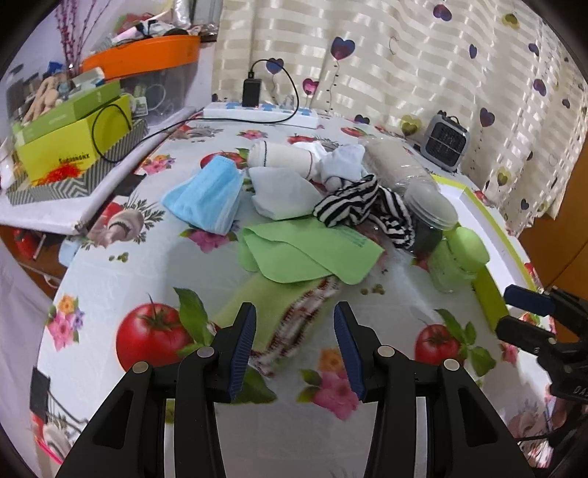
Q: How far into the scene is the point at (280, 200), counting from the camera? (in millimetres) A rough figure will do.
A: roughly 218 mm
Q: Say which is nearer to the lens: the point at (339, 107) or the point at (281, 133).
A: the point at (281, 133)
Q: Estimate the distance from the camera to the point at (195, 273). (in millimetres) A rough figure will do.
A: roughly 181 mm
Q: Find the depth of the point at (479, 207). (in millimetres) A rough figure will do.
A: roughly 327 mm
Q: Hey, which is nearer the camera, the point at (350, 69) or the point at (243, 254)?
A: the point at (243, 254)
Q: Find the distance between the point at (350, 69) and the point at (479, 207). (in millimetres) A rough figure will do.
A: roughly 442 mm
